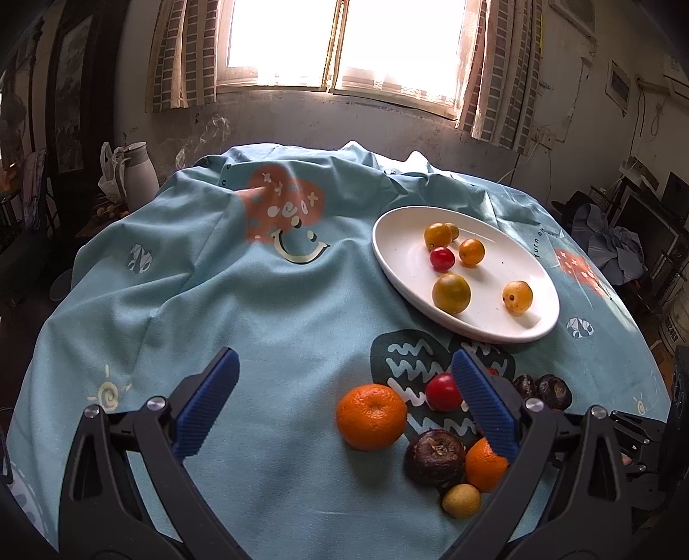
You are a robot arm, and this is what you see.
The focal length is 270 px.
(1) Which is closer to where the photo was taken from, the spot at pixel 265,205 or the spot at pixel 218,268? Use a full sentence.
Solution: Between the spot at pixel 265,205 and the spot at pixel 218,268, the one more in the foreground is the spot at pixel 218,268.
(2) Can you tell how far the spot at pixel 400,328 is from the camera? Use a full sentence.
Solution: The spot at pixel 400,328 appears at a camera distance of 234 mm.
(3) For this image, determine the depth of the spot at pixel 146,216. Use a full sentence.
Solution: The spot at pixel 146,216 lies at roughly 273 mm from the camera.
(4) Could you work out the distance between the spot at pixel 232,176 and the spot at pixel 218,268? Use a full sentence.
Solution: The direct distance between the spot at pixel 232,176 and the spot at pixel 218,268 works out to 179 mm.
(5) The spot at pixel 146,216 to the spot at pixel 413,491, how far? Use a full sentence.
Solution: The segment joining the spot at pixel 146,216 and the spot at pixel 413,491 has a length of 405 mm.
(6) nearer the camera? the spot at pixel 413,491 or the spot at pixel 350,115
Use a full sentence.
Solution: The nearer to the camera, of the spot at pixel 413,491 and the spot at pixel 350,115, is the spot at pixel 413,491.
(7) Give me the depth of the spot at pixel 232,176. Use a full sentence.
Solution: Along the camera's viewing axis, the spot at pixel 232,176 is 348 mm out.
